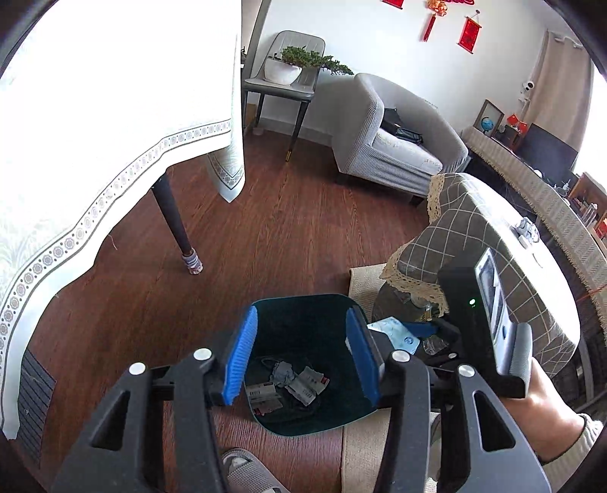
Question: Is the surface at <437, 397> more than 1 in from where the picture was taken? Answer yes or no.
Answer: yes

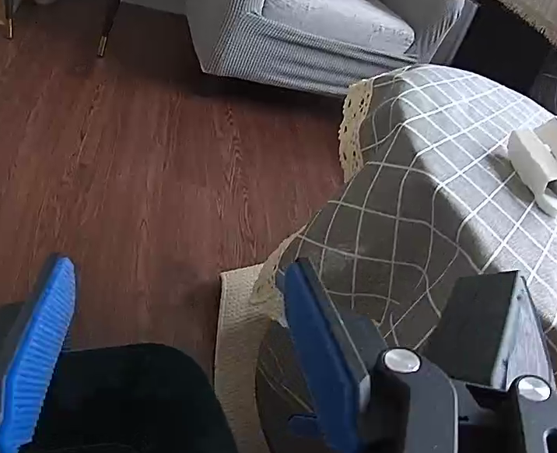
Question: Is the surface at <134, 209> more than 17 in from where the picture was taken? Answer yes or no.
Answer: yes

